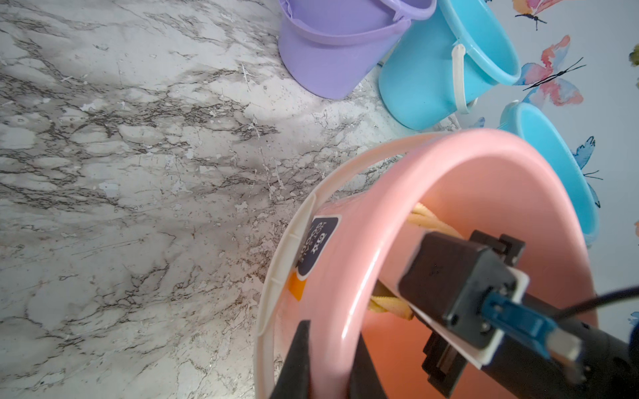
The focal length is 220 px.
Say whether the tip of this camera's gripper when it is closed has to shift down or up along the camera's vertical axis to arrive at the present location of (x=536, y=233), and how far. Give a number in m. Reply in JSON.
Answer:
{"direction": "up", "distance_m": 0.034}

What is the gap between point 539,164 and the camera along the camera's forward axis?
0.353ft

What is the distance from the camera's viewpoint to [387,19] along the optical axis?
26.8 cm

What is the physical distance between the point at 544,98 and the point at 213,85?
72.8 cm

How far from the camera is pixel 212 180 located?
27.4 centimetres

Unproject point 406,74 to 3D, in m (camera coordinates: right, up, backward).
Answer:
(0.160, 0.228, -0.423)

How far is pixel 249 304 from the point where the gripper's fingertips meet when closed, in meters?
0.185

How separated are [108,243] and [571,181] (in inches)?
26.60

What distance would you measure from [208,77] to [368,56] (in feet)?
0.754

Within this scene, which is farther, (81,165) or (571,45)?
(571,45)

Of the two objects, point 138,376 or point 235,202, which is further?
point 235,202

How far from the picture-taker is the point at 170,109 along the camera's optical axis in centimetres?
27.6

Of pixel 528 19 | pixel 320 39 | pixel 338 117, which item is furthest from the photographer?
pixel 528 19

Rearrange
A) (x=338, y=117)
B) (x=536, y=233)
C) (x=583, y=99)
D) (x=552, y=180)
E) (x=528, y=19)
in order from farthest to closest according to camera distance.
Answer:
(x=528, y=19) > (x=583, y=99) > (x=338, y=117) > (x=536, y=233) > (x=552, y=180)

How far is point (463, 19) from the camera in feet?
1.428

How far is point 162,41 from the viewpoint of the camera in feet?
0.978

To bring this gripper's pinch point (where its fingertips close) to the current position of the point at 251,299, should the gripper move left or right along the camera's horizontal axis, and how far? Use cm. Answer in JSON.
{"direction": "left", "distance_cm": 8.1}

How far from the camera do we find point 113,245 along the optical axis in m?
0.213

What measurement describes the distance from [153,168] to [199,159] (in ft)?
0.157

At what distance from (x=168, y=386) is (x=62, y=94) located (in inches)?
11.47

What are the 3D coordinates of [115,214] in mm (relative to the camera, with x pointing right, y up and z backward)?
(-204, -10, -221)

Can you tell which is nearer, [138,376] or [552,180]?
[552,180]

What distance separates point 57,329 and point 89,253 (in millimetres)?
57

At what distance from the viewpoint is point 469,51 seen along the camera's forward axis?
331 millimetres

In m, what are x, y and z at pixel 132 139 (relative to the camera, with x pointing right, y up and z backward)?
(-0.210, 0.067, -0.247)

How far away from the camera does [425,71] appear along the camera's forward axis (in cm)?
39.4

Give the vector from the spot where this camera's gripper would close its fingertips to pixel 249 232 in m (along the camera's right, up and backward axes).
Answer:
(-0.090, 0.017, -0.180)
